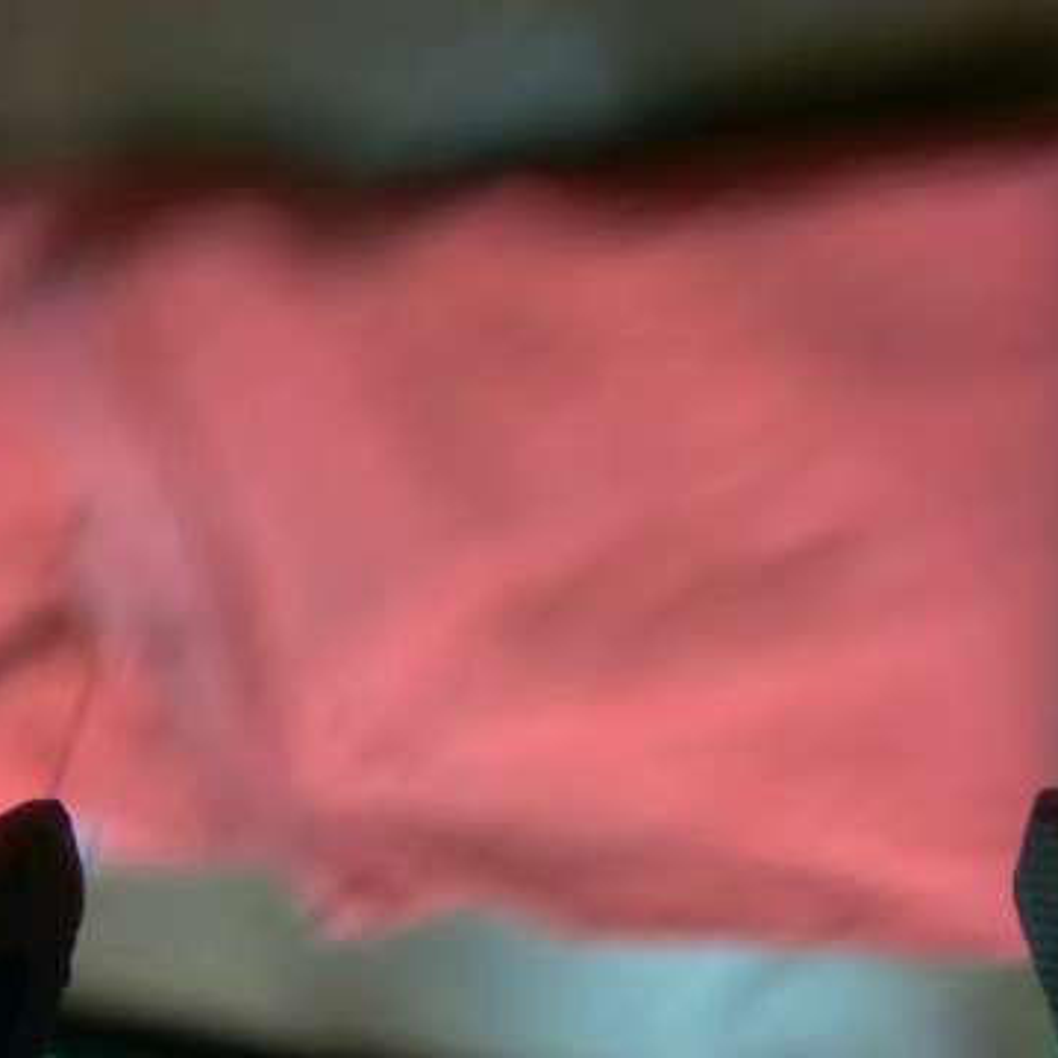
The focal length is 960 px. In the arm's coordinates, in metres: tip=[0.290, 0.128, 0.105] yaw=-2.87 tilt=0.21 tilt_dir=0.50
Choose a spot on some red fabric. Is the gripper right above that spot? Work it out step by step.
Red fabric: at (559, 480)
Spot straight below the gripper: (660, 435)
Gap right in the picture ≈ -0.021 m
Gap up in the picture ≈ -0.012 m
Picture right, in the arm's axes = (cos(yaw), sin(yaw)) = (cos(-2.87), sin(-2.87)) = (-0.963, -0.268)
Picture up, in the arm's axes = (-sin(yaw), cos(yaw)) = (0.268, -0.963)
Move = gap right · picture right + gap up · picture up = -0.021 · (-0.963, -0.268) + (-0.012) · (0.268, -0.963) = (0.017, 0.017) m
New position = tip + move = (0.290, 0.128) + (0.017, 0.017) = (0.307, 0.145) m
Length of the move = √(0.017² + 0.017²) = 0.024 m
Lined up (within 0.02 m)? 0.024 ≥ 0.02, so no
